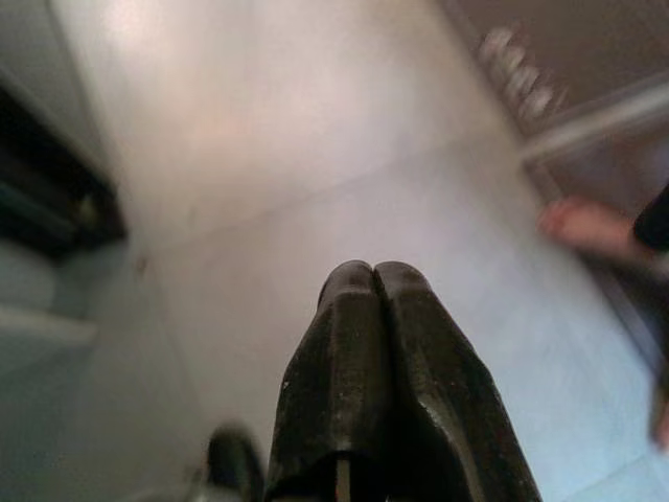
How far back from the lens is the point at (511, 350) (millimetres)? 688 mm
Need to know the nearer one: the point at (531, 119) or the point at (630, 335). the point at (630, 335)
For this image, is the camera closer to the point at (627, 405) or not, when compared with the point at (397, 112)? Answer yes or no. yes
